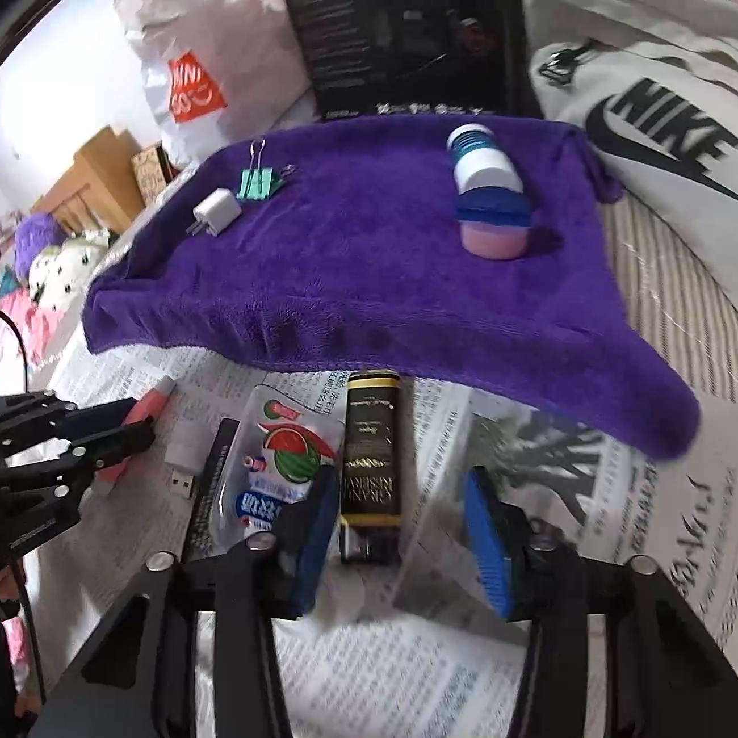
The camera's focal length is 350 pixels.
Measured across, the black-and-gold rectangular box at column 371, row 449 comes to 0.9 inches.
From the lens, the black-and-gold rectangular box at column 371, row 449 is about 5.1 inches away.
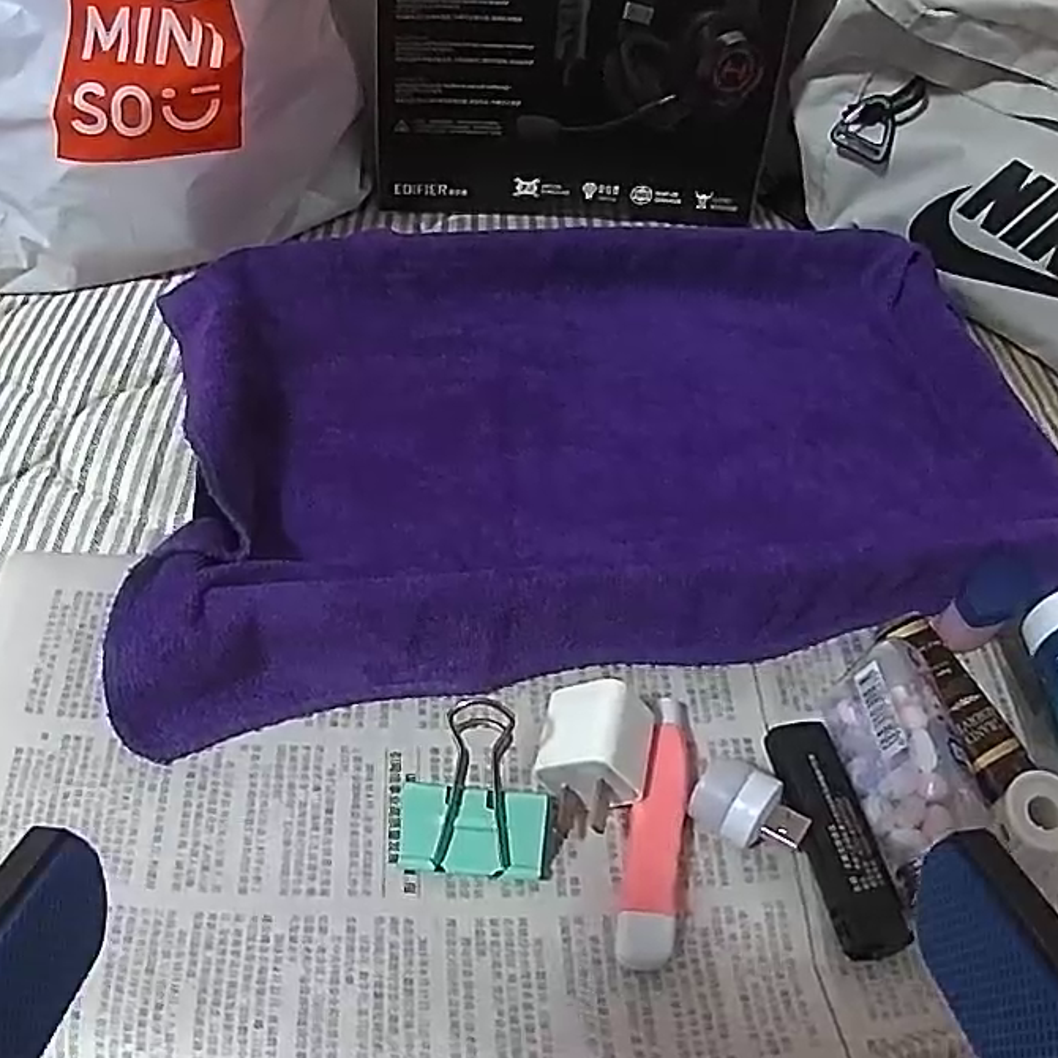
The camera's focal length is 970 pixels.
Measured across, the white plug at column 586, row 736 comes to 1.2 inches.
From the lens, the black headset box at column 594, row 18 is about 16.5 inches away.
